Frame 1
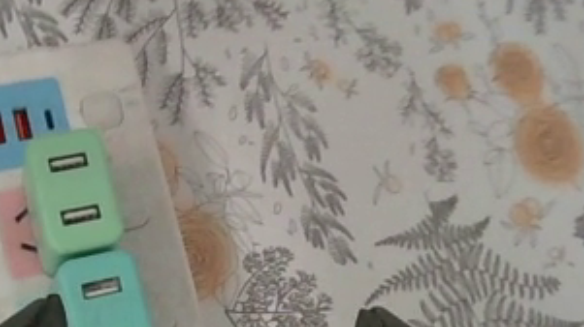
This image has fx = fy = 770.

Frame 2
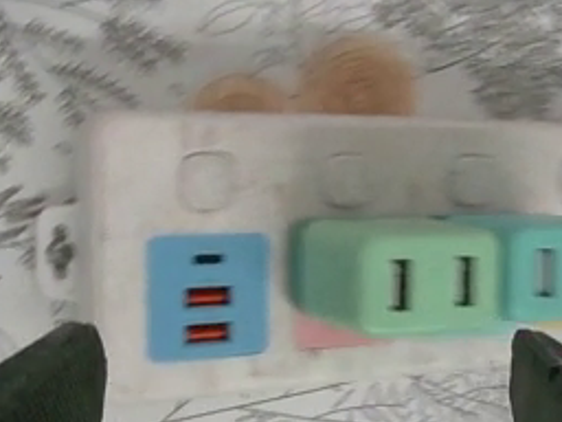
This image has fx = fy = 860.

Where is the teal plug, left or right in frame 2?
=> right
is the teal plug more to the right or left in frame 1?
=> left
